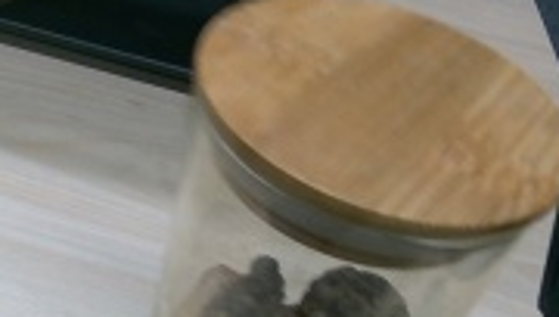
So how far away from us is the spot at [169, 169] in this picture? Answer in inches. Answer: 12.7 inches.
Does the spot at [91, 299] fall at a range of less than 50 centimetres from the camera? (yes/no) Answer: Yes.
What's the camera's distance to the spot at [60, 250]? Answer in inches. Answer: 10.7 inches.
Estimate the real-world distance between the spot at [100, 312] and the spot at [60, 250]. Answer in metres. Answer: 0.035 metres.
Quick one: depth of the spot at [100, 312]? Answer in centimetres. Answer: 25.3 centimetres.
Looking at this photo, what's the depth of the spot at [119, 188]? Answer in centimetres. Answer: 30.5 centimetres.
